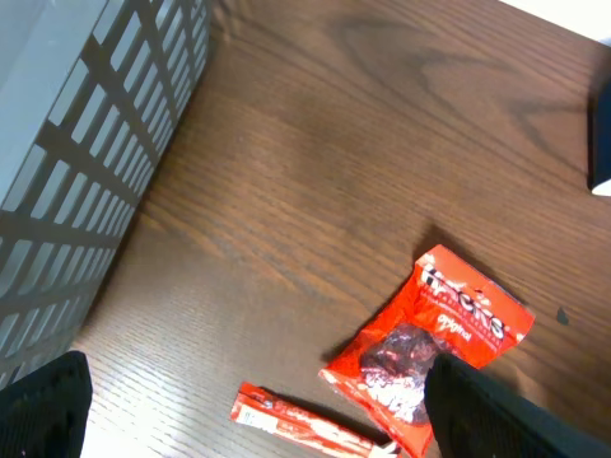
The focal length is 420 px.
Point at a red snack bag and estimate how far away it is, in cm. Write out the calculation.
Pixel: (451, 313)
Edge pixels: (370, 415), (488, 280)
Apparent span = √((488 - 370)² + (415 - 280)²) = 179 px
Physical span ≈ 15.4 cm
Depth = focal length × physical span / apparent span = 420 × 15.4 / 179 = 36.1 cm
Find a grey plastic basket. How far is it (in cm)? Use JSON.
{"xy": [78, 45], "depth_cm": 12.2}
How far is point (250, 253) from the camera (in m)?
0.38
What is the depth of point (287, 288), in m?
0.38
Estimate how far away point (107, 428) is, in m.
0.36
